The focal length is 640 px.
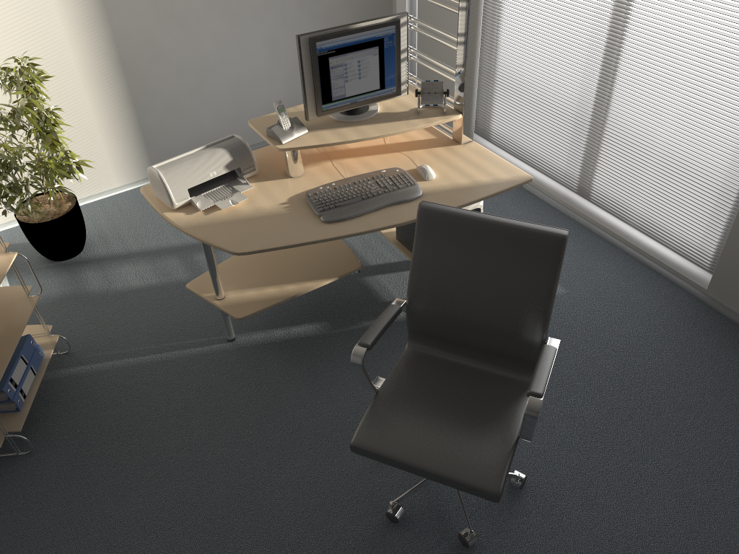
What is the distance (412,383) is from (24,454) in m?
1.70

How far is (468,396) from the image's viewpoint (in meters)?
2.15

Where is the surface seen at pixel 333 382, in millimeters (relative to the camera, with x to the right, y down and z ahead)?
(-165, 479, 2899)

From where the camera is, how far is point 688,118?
2.99m

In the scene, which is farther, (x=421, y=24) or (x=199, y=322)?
(x=199, y=322)

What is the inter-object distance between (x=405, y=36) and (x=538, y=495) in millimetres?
1997

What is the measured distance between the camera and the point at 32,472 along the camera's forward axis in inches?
103

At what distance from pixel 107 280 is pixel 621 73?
9.57 ft

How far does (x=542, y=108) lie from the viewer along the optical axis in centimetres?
379

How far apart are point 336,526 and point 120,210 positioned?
8.53 feet

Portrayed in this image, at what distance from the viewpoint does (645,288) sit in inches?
130

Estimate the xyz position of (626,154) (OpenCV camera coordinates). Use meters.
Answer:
(1.36, -0.65, 3.39)

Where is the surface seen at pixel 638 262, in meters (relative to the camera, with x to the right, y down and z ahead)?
(1.45, -0.08, 3.45)

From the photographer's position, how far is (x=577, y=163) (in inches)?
146

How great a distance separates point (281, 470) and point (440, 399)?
81 cm

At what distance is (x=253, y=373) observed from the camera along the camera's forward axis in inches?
117

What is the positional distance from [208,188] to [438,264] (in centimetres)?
120

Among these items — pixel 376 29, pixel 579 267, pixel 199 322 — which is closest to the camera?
pixel 376 29

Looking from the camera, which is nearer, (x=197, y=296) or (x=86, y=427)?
(x=86, y=427)

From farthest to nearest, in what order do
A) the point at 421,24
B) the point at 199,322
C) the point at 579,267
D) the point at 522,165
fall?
the point at 522,165 → the point at 579,267 → the point at 199,322 → the point at 421,24

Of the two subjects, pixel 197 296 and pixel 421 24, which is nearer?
pixel 421 24

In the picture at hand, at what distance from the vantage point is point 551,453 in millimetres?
2570

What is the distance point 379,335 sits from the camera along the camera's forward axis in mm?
2042
